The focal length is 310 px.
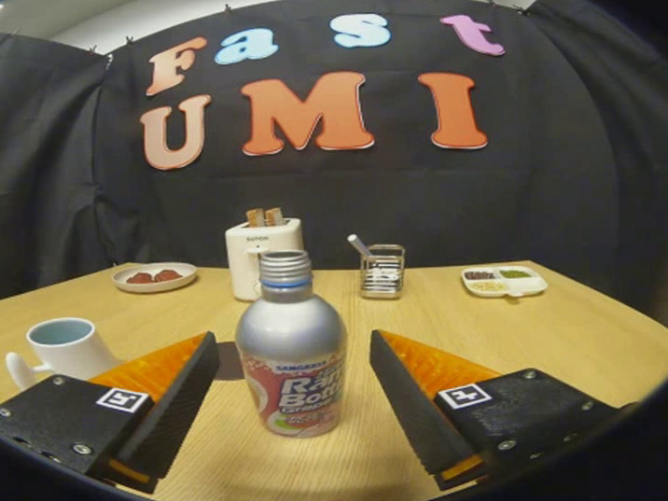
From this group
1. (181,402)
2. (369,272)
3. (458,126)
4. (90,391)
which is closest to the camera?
(90,391)

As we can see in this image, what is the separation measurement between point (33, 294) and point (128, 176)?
1.950ft

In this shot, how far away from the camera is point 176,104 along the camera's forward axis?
0.812 meters

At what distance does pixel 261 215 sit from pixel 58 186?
31.15 inches

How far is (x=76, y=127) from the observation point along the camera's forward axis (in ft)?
2.378

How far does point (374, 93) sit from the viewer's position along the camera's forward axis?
75.1 cm

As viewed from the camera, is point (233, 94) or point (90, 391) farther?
point (233, 94)

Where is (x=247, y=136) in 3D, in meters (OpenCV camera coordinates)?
(-0.247, -0.387, 0.819)

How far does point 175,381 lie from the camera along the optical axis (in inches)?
3.59

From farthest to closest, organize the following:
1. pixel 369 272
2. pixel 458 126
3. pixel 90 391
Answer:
pixel 458 126, pixel 369 272, pixel 90 391

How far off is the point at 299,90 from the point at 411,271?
653 mm

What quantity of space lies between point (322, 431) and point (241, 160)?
0.837m

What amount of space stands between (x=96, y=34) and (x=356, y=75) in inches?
54.34

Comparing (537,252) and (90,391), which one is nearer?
(90,391)

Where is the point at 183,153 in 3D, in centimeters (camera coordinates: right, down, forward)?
(-47.9, -35.9, 85.2)

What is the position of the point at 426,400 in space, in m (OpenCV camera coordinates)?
(0.032, 0.056, 0.085)

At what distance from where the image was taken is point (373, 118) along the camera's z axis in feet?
2.527

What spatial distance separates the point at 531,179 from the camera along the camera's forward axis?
2.485 feet

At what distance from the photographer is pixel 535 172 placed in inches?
29.52

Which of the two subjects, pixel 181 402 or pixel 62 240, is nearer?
pixel 181 402

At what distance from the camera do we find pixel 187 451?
17.0 centimetres

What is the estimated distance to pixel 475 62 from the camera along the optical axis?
27.00 inches

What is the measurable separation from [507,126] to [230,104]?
2.788 ft
